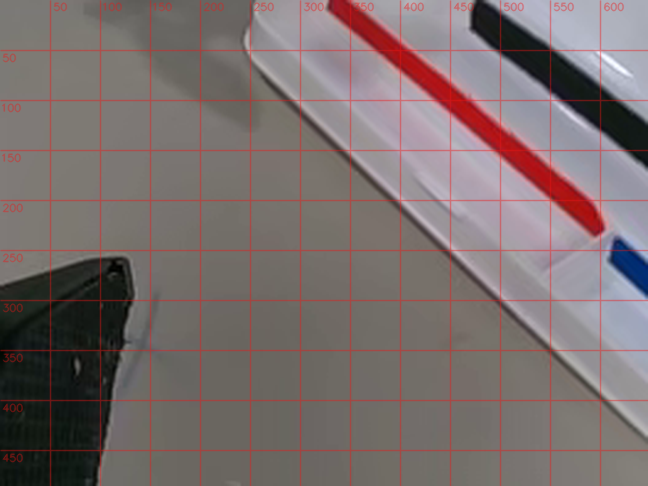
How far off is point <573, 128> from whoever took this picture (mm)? 324 millimeters
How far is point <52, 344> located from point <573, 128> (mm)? 267 millimeters
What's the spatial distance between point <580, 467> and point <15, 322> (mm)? 190 millimeters
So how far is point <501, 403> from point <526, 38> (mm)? 142 millimeters
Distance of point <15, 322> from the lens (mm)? 78 millimeters
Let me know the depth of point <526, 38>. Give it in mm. 332 millimeters
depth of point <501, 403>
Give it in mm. 249 millimeters
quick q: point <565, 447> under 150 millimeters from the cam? No
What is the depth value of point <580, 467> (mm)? 239 millimeters
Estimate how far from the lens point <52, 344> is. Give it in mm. 83 millimeters
